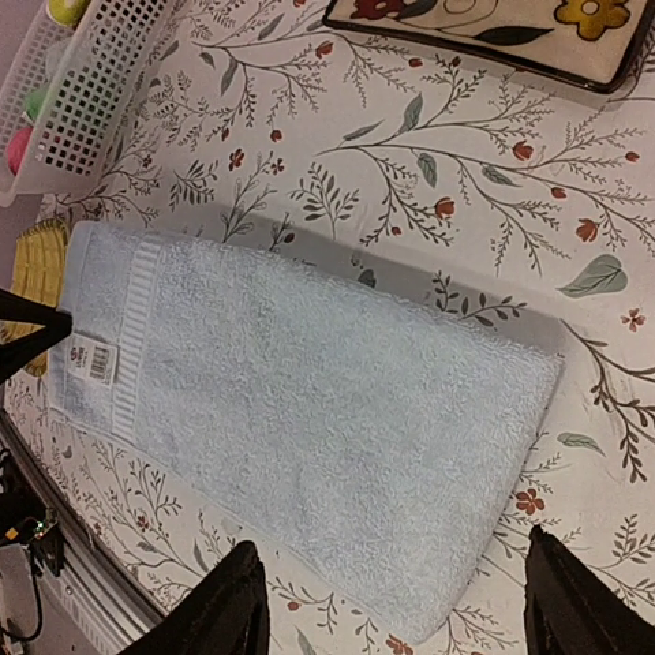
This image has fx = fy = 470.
Query: As pictured, are the gripper fingers to the right or the left of the towel located at <355, 422>?
Result: Right.
Query: Looking at this photo, which direction (right or left) should the gripper shift to line up with the white barcode label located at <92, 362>?
Result: Left.
